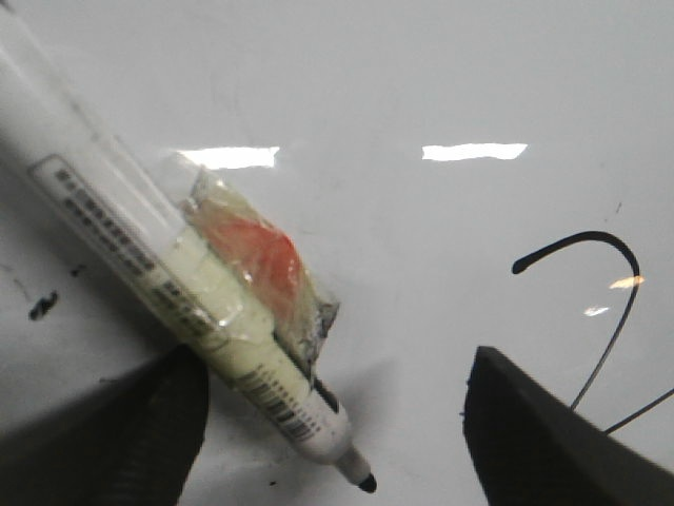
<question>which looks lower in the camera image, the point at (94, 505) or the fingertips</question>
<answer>the point at (94, 505)</answer>
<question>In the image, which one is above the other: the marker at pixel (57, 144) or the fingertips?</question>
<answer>the marker at pixel (57, 144)</answer>
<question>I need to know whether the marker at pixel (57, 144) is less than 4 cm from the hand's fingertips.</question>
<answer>no</answer>
